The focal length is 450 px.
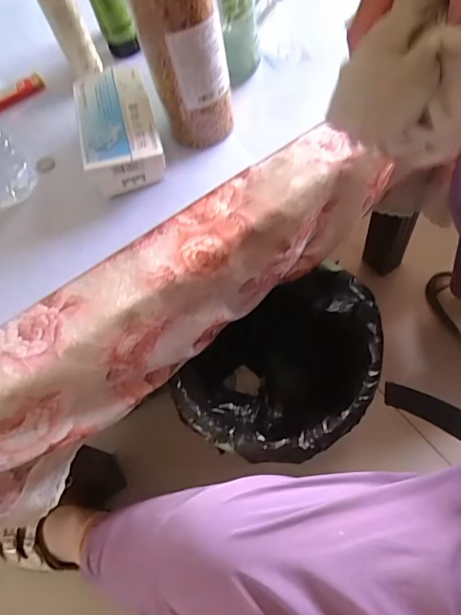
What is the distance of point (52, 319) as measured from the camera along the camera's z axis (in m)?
0.405

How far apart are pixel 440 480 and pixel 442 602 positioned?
10.3cm

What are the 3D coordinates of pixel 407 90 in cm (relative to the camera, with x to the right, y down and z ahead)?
(9.2, -11.2, 21.6)

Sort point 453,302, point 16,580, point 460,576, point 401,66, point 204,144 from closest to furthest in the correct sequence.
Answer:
point 401,66, point 460,576, point 204,144, point 453,302, point 16,580

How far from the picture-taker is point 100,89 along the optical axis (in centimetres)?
44.2

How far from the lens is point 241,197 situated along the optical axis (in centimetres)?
43.9

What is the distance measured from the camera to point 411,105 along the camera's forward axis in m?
0.221

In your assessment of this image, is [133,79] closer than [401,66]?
No

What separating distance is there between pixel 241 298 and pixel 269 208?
0.112 metres

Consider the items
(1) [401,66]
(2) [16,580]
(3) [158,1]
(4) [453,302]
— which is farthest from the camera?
(2) [16,580]

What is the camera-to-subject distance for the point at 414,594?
30.8 cm

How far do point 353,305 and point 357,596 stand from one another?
0.333 m

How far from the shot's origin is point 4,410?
39.3cm

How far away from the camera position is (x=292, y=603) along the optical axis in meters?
0.326

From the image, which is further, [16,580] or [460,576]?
[16,580]

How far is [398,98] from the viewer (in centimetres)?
21.9

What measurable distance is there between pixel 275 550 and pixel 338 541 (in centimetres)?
4.8

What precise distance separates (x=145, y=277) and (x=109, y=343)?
6.6 cm

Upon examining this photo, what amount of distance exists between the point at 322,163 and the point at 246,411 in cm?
34.6

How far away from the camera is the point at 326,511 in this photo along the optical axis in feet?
1.179

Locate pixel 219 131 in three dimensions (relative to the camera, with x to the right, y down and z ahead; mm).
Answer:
(-10, -184, 457)

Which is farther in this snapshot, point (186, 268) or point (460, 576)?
point (186, 268)

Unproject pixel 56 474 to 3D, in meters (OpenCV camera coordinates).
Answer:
(-0.196, 0.189, 0.545)
